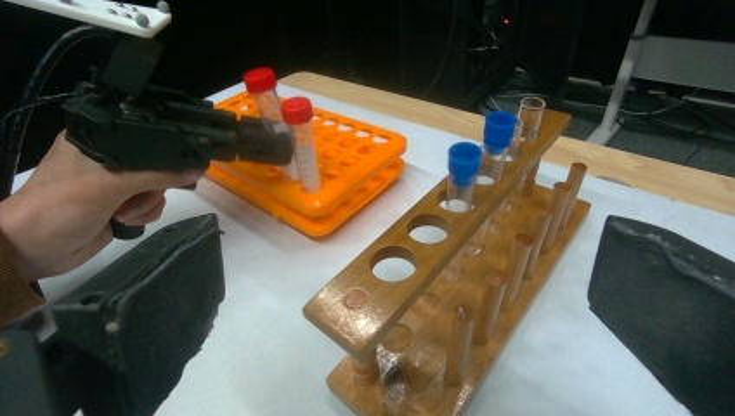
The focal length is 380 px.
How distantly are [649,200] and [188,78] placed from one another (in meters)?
1.23

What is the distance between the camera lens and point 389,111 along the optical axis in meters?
0.54

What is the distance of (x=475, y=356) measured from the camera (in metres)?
0.21

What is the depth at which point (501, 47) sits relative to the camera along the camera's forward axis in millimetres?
1837

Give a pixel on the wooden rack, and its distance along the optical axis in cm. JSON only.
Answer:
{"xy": [434, 260], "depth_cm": 18.0}

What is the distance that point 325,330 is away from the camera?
0.526 feet

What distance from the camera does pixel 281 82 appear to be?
2.214 feet

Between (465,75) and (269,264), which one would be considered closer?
(269,264)

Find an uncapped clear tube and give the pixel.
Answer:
(529, 111)

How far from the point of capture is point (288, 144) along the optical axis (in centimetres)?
27.6

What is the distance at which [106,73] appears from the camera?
0.21 meters

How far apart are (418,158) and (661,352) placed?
0.34 meters

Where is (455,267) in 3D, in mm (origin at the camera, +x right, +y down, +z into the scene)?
(62, 43, 266)

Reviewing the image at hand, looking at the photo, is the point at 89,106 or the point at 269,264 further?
the point at 269,264

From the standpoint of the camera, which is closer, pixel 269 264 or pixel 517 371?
pixel 517 371

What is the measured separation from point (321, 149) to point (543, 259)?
0.667ft

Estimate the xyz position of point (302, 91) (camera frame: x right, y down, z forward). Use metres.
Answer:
(-0.099, -0.180, 0.581)

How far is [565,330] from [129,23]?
312 millimetres

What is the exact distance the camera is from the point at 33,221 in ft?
0.76
